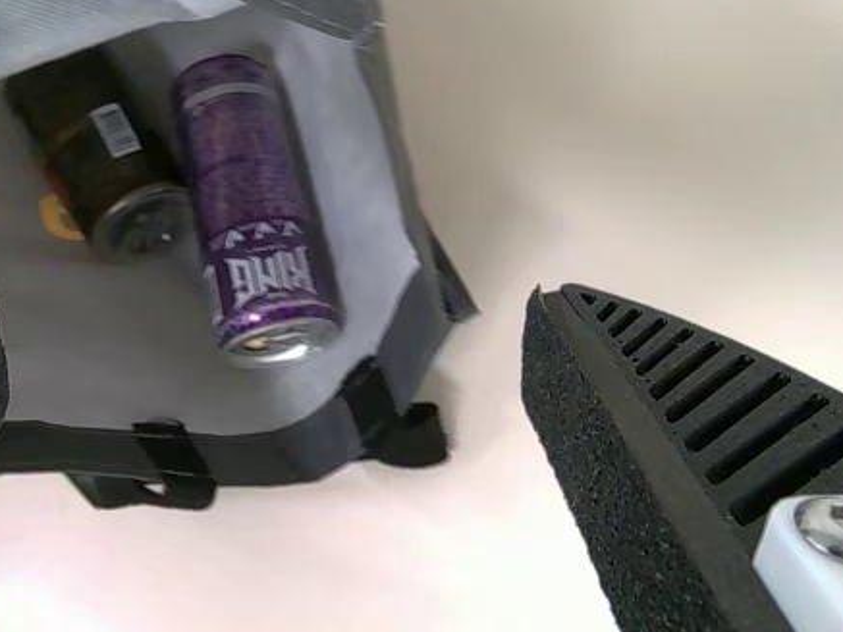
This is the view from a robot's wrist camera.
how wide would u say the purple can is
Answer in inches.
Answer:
2.3
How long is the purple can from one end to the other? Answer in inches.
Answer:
6.7
